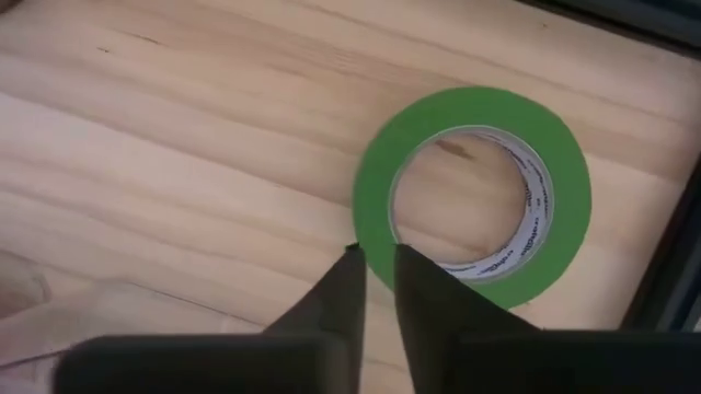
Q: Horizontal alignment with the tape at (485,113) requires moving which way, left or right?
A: right
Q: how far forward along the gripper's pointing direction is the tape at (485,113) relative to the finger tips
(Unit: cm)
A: 6.6
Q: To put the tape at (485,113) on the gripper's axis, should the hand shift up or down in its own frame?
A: up
